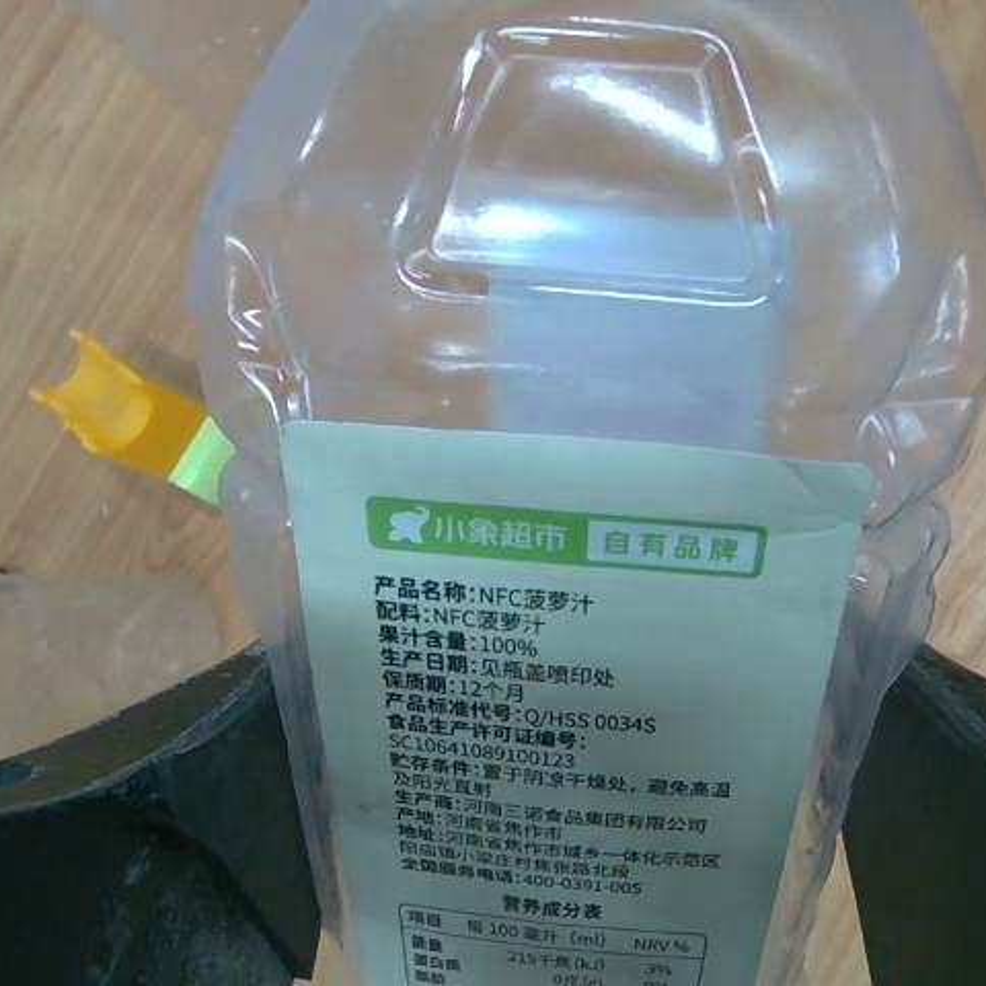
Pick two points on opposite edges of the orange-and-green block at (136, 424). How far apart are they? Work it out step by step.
Physical size ≈ 3.2 cm
Opposite edges: (115, 460), (161, 385)
Size in pixels = √((161 - 115)² + (460 - 385)²) = 88 px
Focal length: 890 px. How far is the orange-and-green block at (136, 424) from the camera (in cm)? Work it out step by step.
Distance from the camera = focal length · physical size / size in pixels = 890 · 3.2 / 88 = 32.4 cm
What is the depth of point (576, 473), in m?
0.072
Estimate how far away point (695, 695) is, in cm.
8.3
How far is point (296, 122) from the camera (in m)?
0.073
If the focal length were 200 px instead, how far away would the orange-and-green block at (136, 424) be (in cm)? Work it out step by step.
Distance from the camera = focal length · physical size / size in pixels = 200 · 3.2 / 88 = 7.3 cm
